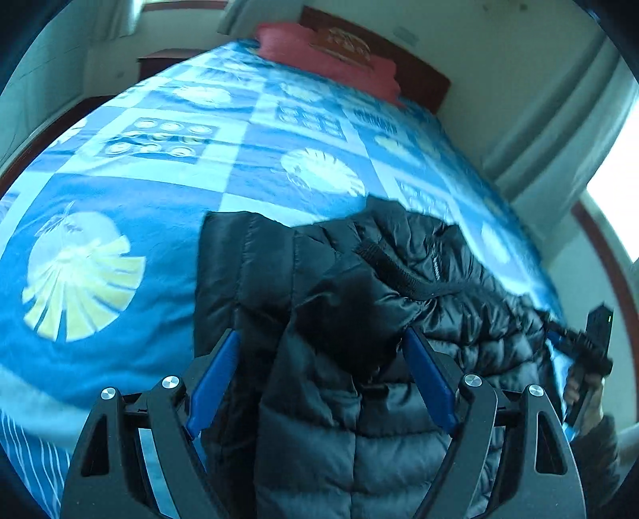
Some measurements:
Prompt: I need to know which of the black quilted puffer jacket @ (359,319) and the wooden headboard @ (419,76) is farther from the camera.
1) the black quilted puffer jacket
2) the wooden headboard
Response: 2) the wooden headboard

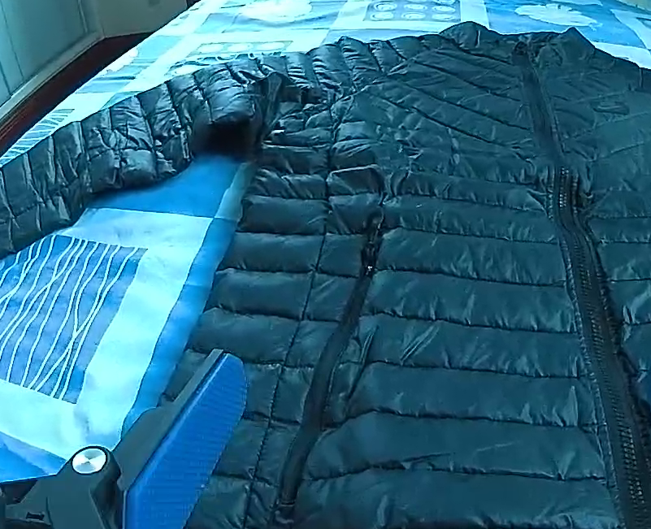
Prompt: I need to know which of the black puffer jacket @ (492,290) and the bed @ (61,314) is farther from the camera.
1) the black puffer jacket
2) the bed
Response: 2) the bed

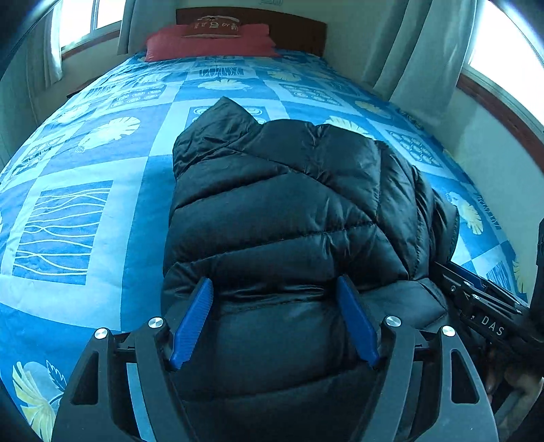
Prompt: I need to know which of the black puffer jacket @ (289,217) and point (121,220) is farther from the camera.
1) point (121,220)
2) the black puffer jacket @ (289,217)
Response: 1) point (121,220)

